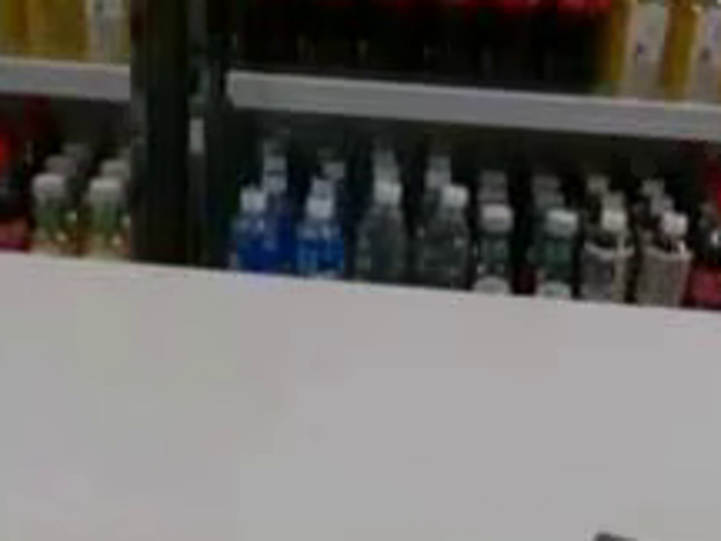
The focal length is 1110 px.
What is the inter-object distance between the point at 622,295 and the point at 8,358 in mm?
996

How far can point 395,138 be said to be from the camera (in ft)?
5.095

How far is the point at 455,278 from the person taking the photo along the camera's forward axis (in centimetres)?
139.4

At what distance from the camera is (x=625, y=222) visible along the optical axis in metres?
1.380

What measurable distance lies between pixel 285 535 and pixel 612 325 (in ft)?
0.868

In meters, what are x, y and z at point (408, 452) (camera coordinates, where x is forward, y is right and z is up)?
(0.484, 0.021, -0.080)

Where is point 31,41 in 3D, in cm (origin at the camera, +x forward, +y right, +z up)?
(132.2, -38.9, 26.9)

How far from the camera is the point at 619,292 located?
54.43 inches

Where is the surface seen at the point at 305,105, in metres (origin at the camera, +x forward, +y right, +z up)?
(1.304, -0.064, 0.191)

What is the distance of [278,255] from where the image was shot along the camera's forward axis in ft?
4.538

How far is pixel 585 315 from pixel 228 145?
2.657ft

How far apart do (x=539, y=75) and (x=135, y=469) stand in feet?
3.203

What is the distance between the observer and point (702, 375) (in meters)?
0.569

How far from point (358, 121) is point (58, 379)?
1080 mm

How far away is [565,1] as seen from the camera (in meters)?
1.282

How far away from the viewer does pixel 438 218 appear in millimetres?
1355

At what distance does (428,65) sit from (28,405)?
916 mm

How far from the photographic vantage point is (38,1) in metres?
1.305
